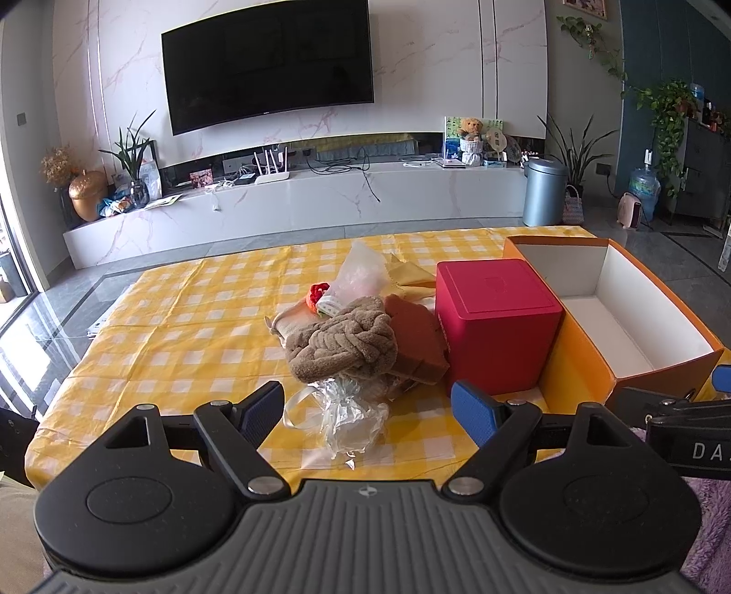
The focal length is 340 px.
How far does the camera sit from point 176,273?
681 millimetres

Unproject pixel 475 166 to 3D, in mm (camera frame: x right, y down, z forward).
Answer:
(629, -809, 1805)

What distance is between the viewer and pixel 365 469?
0.997 ft

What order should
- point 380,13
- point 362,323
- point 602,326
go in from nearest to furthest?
point 362,323 < point 602,326 < point 380,13

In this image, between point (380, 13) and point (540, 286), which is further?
point (380, 13)

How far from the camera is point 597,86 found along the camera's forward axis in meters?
1.627

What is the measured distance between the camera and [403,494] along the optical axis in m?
0.059

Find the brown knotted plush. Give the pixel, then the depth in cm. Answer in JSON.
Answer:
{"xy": [343, 345], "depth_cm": 29.6}

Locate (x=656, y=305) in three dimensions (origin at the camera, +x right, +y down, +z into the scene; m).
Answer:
(0.411, 0.001, 0.355)

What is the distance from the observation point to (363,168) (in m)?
1.787

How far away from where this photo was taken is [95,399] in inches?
14.58

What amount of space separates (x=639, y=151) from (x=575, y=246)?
2569mm

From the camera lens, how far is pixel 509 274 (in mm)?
367

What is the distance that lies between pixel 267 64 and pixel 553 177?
5.492 ft

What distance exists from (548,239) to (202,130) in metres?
2.020

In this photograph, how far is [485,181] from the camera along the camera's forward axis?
179.5cm

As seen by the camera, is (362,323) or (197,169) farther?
(197,169)

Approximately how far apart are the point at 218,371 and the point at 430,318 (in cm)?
28.6
